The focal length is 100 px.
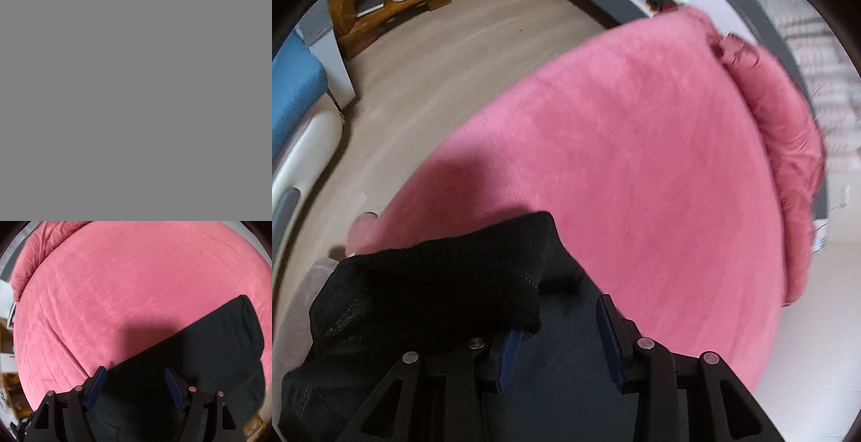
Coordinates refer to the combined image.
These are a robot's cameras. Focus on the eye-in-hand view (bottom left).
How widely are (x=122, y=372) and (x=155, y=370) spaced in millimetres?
46

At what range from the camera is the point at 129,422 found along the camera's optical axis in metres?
0.131

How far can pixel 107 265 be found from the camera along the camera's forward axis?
6.84 inches

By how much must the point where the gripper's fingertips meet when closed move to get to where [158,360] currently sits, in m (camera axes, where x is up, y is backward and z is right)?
(0.008, -0.006, 0.030)

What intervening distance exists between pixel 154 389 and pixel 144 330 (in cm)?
8.4

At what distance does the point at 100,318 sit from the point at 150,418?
176 millimetres

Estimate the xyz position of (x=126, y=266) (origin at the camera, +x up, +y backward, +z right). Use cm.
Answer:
(13.9, -16.3, -1.6)

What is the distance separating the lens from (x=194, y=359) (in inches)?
4.95

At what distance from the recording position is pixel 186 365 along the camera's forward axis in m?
0.127

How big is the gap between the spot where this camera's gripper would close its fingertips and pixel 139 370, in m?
0.012

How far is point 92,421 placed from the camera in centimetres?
14.3

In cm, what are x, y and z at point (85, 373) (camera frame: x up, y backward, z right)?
(-5.6, -15.4, -8.2)

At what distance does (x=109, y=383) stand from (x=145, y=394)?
2.22 inches

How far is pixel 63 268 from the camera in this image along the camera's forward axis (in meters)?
0.216

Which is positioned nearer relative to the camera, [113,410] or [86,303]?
[113,410]

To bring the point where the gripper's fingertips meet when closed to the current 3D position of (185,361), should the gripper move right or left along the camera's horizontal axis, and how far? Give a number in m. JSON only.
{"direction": "right", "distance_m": 0.067}

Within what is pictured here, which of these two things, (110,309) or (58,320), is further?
(58,320)

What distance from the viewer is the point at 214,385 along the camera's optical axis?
114mm

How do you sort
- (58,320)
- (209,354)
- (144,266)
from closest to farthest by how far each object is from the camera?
(209,354) < (144,266) < (58,320)

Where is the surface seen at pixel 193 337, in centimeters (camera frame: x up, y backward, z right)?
(0.3, -12.9, 8.1)

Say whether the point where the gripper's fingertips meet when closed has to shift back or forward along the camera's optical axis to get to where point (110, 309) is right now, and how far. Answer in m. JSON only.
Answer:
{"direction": "forward", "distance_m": 0.028}

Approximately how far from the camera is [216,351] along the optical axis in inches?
4.70

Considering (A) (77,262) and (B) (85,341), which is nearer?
(B) (85,341)

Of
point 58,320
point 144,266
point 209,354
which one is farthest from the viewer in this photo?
point 58,320

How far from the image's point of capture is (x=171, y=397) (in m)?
0.126

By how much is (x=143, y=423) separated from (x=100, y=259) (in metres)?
0.339

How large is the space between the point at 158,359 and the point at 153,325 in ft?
0.150
